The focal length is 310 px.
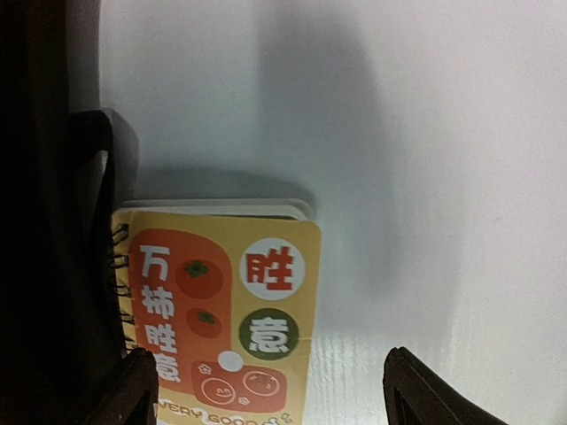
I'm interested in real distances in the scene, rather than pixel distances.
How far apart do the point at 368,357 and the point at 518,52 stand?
0.141 metres

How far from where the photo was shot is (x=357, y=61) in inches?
3.82

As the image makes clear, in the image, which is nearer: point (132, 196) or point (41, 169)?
point (41, 169)

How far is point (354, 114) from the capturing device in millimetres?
100

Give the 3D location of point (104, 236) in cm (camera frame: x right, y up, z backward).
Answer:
(-6.6, -0.9, -10.4)

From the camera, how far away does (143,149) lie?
0.370 ft

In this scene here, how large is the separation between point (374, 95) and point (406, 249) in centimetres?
5.6

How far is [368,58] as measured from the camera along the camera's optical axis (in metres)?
0.096

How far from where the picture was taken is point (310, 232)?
0.094 metres

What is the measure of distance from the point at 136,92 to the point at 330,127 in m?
0.080

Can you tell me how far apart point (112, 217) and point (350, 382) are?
0.386 ft

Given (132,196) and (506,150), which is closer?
(506,150)

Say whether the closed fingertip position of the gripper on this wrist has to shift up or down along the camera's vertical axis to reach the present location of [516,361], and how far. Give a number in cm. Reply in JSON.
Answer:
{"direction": "down", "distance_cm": 1.9}

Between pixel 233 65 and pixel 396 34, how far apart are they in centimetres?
6.2

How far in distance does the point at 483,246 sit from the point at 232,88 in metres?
0.112

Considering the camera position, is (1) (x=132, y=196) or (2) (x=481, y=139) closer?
(2) (x=481, y=139)

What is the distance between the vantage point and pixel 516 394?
0.104 meters

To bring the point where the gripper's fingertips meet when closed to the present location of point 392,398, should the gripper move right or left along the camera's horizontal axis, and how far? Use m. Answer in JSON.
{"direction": "right", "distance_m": 0.038}

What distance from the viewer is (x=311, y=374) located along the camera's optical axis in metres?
0.115

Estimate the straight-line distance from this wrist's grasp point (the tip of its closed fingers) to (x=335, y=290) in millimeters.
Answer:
33

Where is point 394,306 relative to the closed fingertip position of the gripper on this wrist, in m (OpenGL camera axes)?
(0.042, 0.016, -0.013)

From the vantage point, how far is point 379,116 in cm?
9.9

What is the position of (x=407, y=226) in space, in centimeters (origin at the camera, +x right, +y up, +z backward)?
(4.6, -0.5, -10.2)

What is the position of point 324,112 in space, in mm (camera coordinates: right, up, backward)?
(16, 35, -101)

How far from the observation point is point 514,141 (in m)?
0.092
